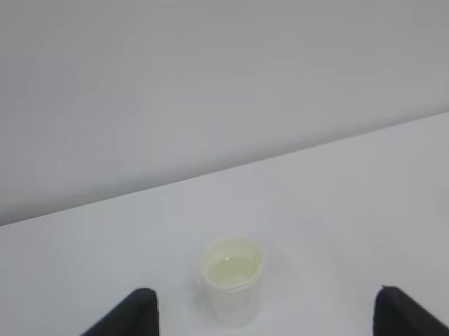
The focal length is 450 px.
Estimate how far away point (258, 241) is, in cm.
61.2
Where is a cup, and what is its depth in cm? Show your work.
Pixel: (233, 261)
Edge pixels: (228, 325), (233, 238)
Span in pixels = √((233 − 228)² + (325 − 238)²) = 87 px
Actual span ≈ 9.9 cm
Depth = focal length × actual span / span in pixels = 450 × 9.9 / 87 = 51.2 cm
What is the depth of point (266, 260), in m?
0.586
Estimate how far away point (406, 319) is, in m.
0.098
